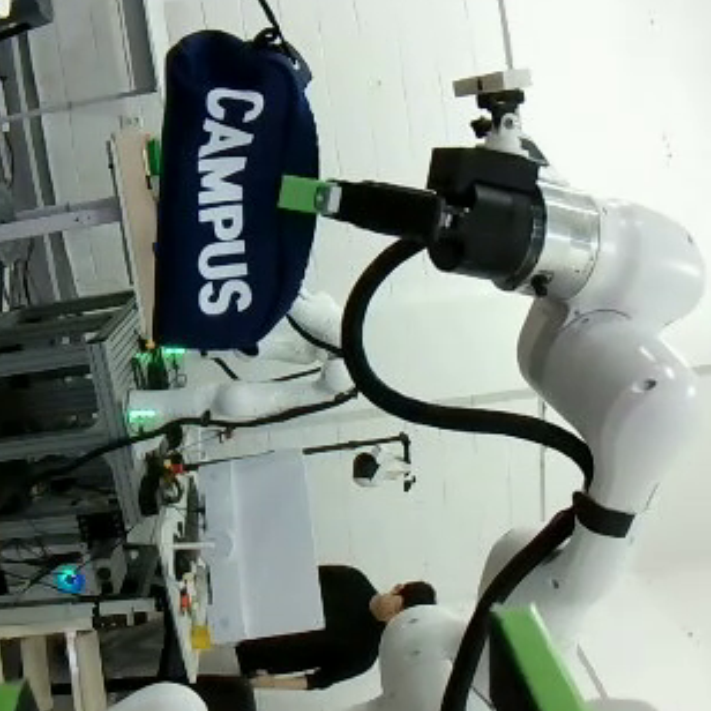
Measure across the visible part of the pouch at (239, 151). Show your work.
Physical size ≈ 20.1 cm
Edges: (230, 351), (245, 40)
Size in pixels = √((245 - 230)² + (351 - 40)²) = 311 px
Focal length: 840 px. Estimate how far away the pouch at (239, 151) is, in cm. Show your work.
Distance = focal length × physical size / size in pixels = 840 × 20.1 / 311 = 54.3 cm
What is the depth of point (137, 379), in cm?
306.2
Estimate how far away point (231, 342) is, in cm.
54.3
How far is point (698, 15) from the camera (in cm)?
358.8
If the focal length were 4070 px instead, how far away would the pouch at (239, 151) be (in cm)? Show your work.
Distance = focal length × physical size / size in pixels = 4070 × 20.1 / 311 = 263.0 cm
